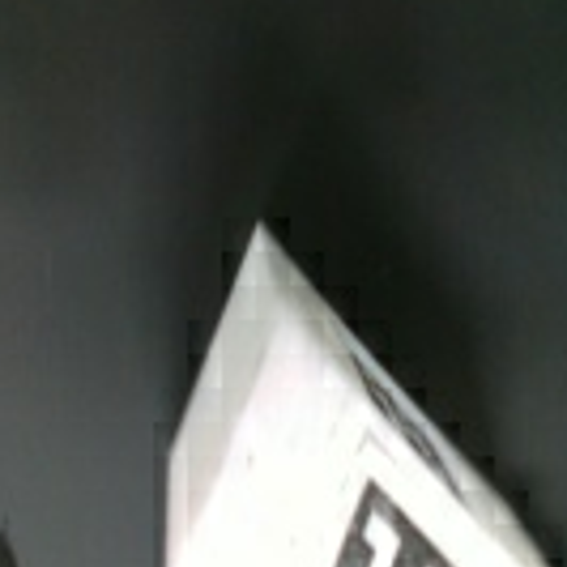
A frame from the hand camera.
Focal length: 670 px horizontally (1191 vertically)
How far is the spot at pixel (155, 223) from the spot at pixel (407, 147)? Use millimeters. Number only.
46
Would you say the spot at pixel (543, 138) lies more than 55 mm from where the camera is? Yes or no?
Yes
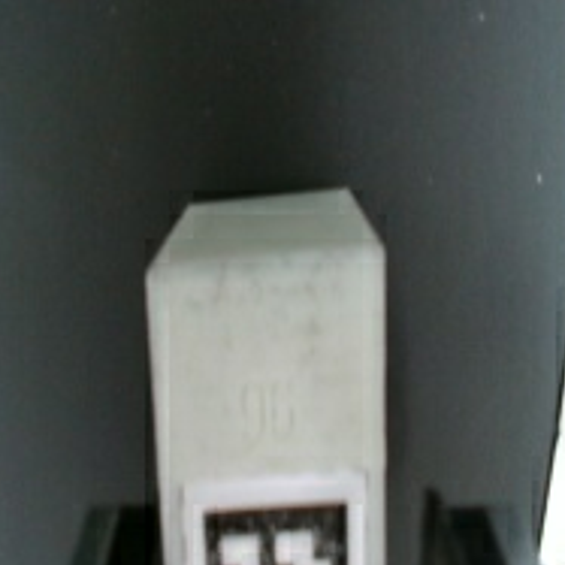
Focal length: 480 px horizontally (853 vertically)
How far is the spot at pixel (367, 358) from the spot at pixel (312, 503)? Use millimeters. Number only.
14
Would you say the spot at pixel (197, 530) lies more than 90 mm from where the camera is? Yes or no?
No
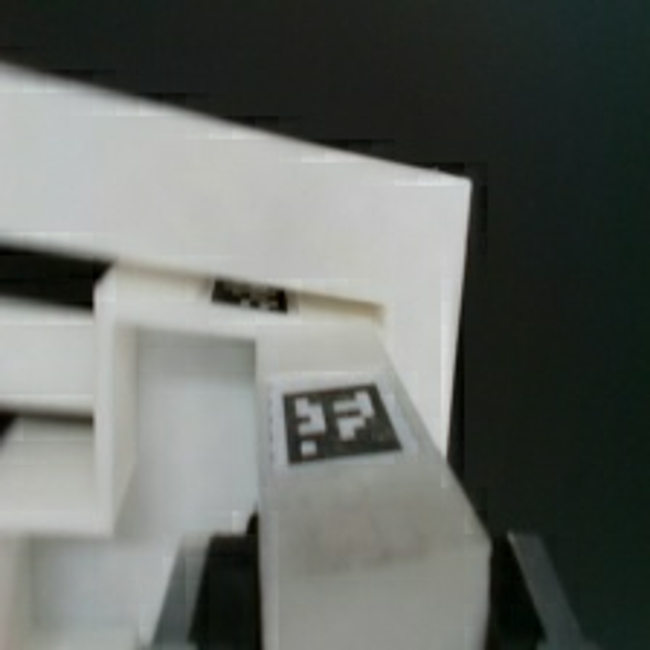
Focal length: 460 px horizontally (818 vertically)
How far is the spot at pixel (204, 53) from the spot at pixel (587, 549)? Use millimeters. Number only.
164
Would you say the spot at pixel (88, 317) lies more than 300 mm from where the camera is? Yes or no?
No
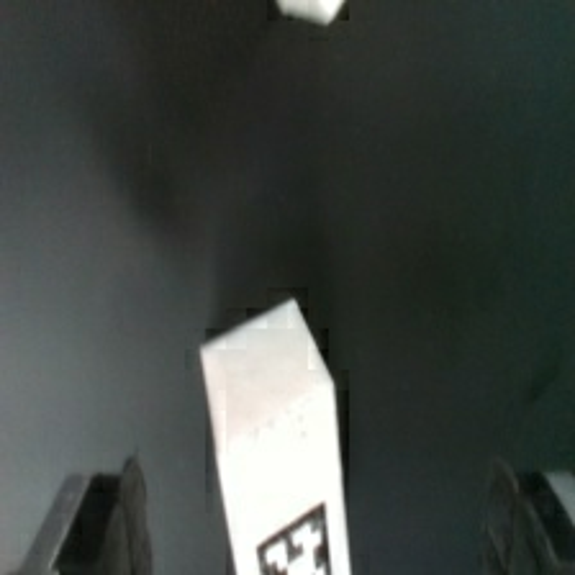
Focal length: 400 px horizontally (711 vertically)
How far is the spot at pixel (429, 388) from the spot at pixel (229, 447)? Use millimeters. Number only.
89
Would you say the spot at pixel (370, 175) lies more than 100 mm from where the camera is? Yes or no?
Yes
